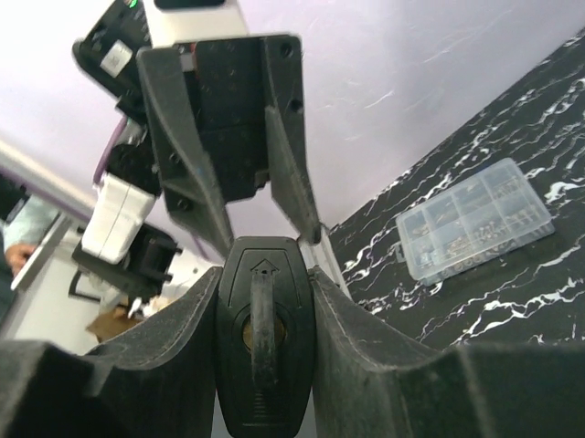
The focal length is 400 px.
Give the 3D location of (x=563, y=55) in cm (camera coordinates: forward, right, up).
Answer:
(71.9, 47.4, 28.8)

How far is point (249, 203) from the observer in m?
0.866

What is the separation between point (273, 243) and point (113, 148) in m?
0.278

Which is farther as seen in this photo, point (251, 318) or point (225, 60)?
point (225, 60)

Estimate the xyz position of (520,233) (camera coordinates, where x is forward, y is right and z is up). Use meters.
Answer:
(0.548, 0.306, -0.019)

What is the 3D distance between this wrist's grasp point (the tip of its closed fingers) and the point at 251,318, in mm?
48

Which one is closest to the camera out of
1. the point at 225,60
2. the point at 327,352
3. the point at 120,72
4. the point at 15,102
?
the point at 327,352

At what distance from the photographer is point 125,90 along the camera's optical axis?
0.983ft

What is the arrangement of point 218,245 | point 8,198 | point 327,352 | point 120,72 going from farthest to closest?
point 8,198, point 120,72, point 218,245, point 327,352

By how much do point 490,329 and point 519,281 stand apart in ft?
0.253

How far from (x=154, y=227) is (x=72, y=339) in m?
2.385

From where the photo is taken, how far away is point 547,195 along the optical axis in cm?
58.9

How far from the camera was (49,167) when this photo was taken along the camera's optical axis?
2.388 ft

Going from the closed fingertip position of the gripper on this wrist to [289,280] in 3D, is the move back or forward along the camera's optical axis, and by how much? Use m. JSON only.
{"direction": "back", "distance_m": 0.035}

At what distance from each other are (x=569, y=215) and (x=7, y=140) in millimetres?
913

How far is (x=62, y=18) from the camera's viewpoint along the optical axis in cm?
59.9

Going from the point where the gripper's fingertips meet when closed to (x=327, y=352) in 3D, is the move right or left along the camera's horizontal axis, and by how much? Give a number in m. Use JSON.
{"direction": "right", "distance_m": 0.025}

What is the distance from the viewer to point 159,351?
7.1cm

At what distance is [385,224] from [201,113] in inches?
23.63

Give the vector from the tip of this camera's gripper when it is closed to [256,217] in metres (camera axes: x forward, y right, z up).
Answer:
(0.743, -0.066, 0.022)

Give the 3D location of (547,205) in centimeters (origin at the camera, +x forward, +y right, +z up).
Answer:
(58.0, 36.1, 1.9)

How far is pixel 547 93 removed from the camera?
69.7 centimetres

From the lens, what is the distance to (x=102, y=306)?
148.5 centimetres

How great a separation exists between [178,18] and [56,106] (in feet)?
1.879

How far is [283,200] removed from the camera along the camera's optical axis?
0.775 ft

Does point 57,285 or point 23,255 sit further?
point 57,285
